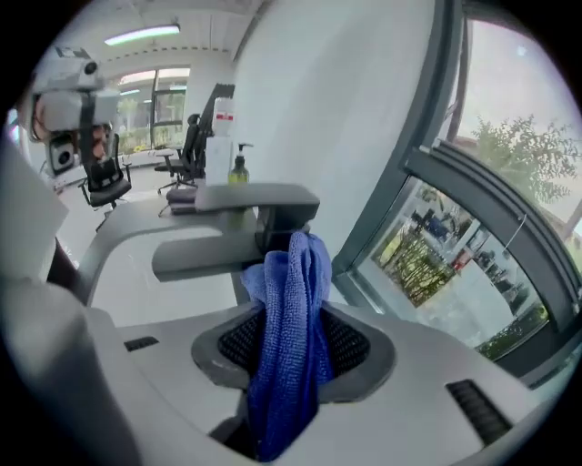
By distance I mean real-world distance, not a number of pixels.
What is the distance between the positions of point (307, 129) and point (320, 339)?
0.434 m

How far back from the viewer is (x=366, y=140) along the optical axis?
27.4cm

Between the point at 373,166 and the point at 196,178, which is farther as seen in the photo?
the point at 196,178

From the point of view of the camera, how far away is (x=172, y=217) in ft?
1.001

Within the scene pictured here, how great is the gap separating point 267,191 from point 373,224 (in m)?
0.516

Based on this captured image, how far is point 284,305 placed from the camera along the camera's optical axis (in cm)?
9.0

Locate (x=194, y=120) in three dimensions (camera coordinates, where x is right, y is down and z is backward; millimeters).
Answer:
(-1390, -1582, -1341)

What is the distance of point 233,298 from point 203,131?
2.367 metres

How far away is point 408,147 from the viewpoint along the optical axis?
0.959 ft

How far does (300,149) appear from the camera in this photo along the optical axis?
362 millimetres

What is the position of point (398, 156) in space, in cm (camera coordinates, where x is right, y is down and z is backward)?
(31.0, -22.8, -31.4)

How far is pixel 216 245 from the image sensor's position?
0.125 metres

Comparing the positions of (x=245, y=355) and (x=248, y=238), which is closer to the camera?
(x=245, y=355)

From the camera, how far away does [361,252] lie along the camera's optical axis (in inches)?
24.52

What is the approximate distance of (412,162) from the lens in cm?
31.1

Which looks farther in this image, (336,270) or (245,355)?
(336,270)

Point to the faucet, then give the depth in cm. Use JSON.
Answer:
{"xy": [245, 205], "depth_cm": 8.6}

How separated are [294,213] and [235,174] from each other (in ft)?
1.020
